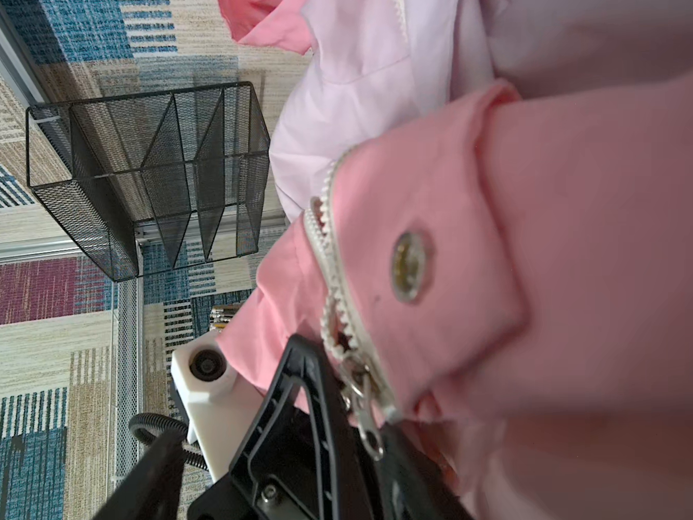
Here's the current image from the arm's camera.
1. What distance is the zipper slider at (x=364, y=407) from the camera at, in millimeters? A rough figure will do.
121 mm
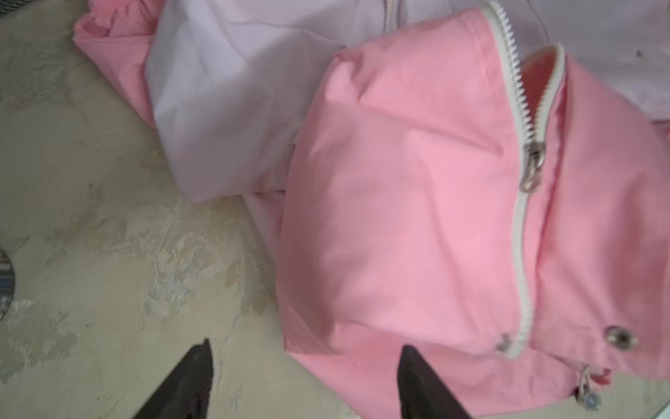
2. What distance is the silver slider at (x=533, y=168) from the camera at, in millimeters? A rough figure will do.
180 mm
